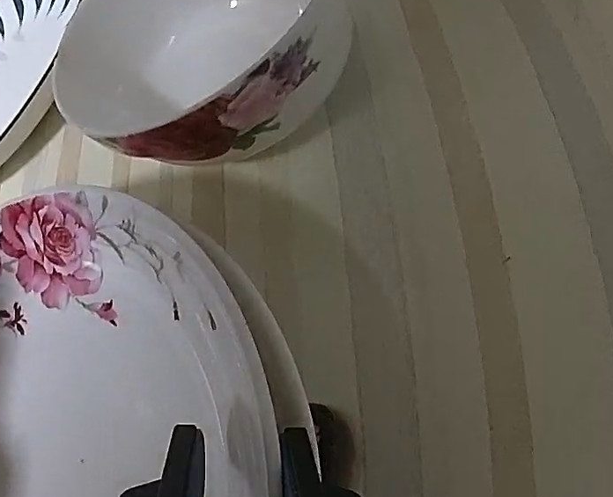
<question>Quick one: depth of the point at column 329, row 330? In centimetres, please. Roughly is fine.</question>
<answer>Approximately 17cm.</answer>
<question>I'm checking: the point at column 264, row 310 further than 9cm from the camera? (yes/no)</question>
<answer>Yes.</answer>
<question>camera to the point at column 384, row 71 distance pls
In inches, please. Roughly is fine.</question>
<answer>Approximately 8in.</answer>
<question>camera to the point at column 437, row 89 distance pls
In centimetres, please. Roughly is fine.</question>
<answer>Approximately 19cm.</answer>
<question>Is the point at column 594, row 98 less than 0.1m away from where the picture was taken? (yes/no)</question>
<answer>No.</answer>
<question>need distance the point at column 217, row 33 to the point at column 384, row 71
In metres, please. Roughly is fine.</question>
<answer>Approximately 0.08m.</answer>
